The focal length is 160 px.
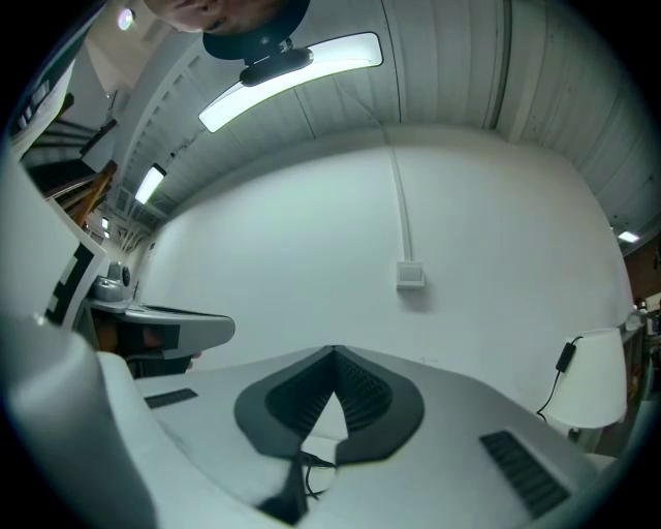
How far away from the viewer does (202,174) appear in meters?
1.410

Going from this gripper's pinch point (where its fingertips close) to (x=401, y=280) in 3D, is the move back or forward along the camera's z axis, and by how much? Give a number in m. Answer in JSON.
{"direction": "forward", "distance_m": 0.359}

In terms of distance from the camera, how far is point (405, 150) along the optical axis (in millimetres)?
751

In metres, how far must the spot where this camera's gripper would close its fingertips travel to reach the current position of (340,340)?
0.433

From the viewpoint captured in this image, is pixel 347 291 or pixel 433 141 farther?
pixel 433 141

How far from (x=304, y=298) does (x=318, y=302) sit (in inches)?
2.53

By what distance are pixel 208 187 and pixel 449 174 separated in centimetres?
238.9

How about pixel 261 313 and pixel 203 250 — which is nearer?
pixel 261 313

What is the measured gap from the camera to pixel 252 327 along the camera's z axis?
615 millimetres

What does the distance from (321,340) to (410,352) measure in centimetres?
29.3

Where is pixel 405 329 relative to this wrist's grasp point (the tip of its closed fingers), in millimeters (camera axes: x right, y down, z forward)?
(237, 143, 340)

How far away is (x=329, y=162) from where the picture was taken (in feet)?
2.907

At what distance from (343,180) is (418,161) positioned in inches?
17.01

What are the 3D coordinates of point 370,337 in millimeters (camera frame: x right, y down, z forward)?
(122, 226, 469)

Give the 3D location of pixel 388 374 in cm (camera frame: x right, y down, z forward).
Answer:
(2.8, 5.3, 6.6)

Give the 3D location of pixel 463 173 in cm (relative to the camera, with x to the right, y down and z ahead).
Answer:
(67.2, -48.3, 58.7)

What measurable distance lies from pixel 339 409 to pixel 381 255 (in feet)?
1.816

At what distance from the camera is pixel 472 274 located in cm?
43.5

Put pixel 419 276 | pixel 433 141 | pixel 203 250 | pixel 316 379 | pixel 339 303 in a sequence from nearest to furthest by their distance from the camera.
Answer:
pixel 316 379
pixel 419 276
pixel 339 303
pixel 433 141
pixel 203 250

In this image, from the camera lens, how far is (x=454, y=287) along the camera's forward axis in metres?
0.441

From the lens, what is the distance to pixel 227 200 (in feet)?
3.728

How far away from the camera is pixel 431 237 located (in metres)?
0.529

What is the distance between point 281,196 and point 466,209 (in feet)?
3.197

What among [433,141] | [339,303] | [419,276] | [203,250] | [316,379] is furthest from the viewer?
[203,250]

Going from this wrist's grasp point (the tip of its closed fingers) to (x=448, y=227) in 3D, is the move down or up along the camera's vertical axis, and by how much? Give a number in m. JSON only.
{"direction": "up", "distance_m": 0.207}

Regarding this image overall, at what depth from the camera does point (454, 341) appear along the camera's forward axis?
0.383 meters

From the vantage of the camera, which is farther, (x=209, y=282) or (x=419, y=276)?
(x=209, y=282)
